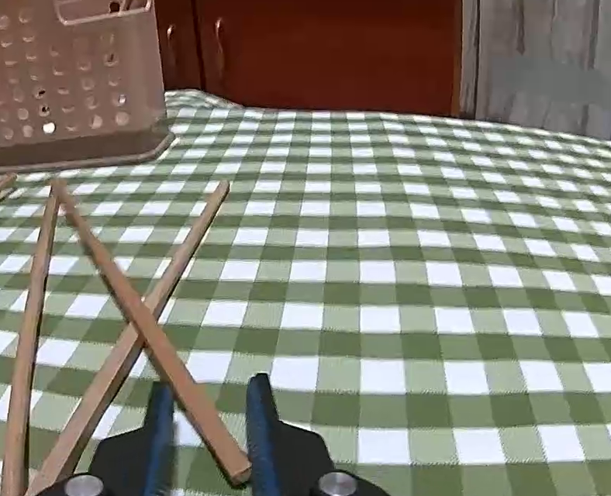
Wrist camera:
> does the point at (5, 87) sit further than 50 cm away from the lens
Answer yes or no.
no
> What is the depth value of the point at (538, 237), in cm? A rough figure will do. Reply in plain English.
The point at (538, 237) lies at roughly 23 cm from the camera.
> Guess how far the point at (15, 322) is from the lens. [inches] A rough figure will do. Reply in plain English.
The point at (15, 322) is at a depth of 7 in.
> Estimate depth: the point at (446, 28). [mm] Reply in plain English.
From the lens, the point at (446, 28) is about 593 mm away.
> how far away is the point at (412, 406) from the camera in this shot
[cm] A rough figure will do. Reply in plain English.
In this image, the depth of the point at (412, 406) is roughly 14 cm.
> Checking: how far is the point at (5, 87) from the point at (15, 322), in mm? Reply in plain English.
The direct distance between the point at (5, 87) and the point at (15, 322) works out to 210 mm.
